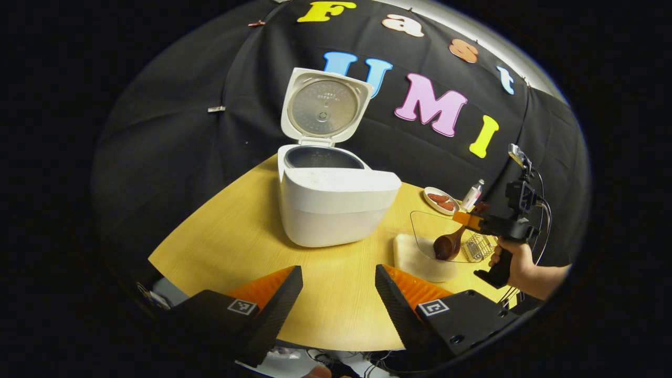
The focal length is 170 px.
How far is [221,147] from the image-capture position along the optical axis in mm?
754

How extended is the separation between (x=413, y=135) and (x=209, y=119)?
105.7 centimetres

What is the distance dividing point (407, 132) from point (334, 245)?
0.702m

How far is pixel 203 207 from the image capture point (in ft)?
1.145

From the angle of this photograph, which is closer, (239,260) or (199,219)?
(239,260)

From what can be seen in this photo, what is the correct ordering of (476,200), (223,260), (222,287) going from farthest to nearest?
(476,200), (223,260), (222,287)

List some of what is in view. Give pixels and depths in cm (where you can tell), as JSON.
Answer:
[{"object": "clear rice container", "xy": [420, 252]}, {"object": "table", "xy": [236, 247], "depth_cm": 29.7}, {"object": "open white rice cooker", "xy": [336, 205], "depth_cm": 26.7}]

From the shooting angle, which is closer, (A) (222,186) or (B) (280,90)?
(B) (280,90)

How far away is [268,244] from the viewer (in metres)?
0.331

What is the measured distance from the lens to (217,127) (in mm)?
683

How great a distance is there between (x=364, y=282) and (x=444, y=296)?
0.267 m

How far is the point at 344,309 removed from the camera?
0.241m

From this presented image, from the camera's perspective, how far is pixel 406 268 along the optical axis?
1.087 ft

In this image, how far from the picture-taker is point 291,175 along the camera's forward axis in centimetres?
25.3

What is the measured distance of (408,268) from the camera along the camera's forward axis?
0.332 m

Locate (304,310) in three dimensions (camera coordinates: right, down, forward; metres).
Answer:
(-0.057, 0.236, 0.222)

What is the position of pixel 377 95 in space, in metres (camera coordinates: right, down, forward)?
(0.198, -0.526, 0.662)

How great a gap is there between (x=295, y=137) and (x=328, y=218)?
31.6cm
